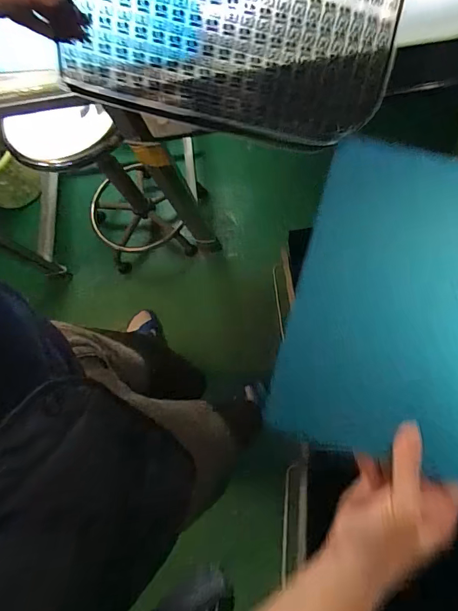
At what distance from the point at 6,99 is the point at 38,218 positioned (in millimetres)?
1019

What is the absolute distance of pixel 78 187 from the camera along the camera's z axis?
5.146 feet

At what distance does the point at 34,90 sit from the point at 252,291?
915 mm

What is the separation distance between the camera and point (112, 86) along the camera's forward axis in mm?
385

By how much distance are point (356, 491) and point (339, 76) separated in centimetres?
37.9

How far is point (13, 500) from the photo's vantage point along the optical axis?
8.29 inches

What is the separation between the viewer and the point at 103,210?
1.48m

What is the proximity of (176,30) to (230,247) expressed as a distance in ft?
3.66

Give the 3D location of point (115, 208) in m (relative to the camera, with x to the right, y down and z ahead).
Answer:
(-0.386, -0.349, 1.461)

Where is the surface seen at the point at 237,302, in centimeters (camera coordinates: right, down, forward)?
(4.0, -2.1, 145.8)

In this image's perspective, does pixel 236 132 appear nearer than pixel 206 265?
Yes

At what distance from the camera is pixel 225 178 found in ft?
4.60

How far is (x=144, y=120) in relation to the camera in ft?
2.31

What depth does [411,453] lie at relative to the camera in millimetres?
339

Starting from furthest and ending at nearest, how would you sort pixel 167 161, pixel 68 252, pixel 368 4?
pixel 68 252
pixel 167 161
pixel 368 4

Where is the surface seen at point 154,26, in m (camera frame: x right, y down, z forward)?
(-0.069, -0.252, 0.339)

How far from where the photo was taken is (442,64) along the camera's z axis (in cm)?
60.6

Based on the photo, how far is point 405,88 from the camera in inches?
26.32

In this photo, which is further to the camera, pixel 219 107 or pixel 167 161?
pixel 167 161

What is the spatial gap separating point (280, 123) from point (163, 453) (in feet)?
1.14

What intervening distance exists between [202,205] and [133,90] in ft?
3.62

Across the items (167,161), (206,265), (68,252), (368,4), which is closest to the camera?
(368,4)

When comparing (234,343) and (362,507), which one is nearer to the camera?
(362,507)
